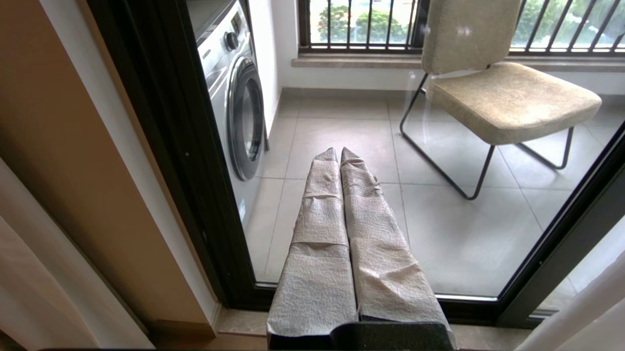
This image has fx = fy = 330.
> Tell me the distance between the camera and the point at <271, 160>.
182.9 cm
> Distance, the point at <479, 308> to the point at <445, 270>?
17.1 cm
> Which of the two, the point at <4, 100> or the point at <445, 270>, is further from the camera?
The point at <445, 270>
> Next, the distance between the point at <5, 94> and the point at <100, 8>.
21.7 cm
